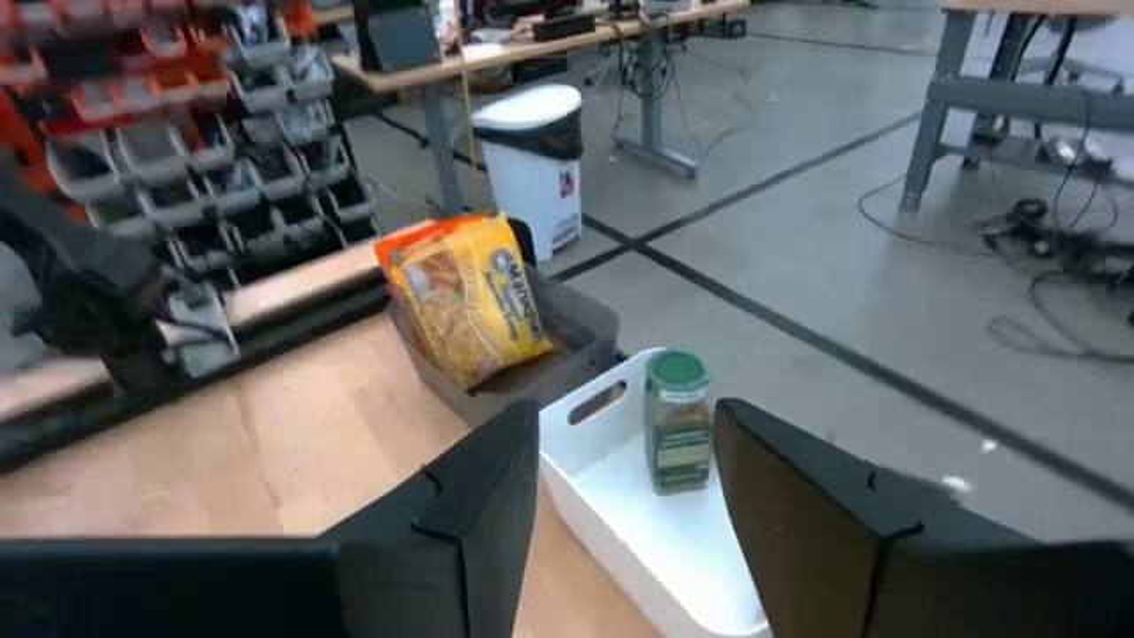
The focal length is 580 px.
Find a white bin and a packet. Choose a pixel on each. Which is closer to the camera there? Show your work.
White bin: at (525, 126), depth ≈ 206.9 cm
Packet: at (450, 263), depth ≈ 51.8 cm
Depths: 51.8 < 206.9
Closer: packet
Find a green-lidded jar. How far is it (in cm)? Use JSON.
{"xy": [679, 401], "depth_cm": 37.5}
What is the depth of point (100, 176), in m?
1.783
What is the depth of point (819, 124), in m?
3.423
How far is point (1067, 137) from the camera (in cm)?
222.3
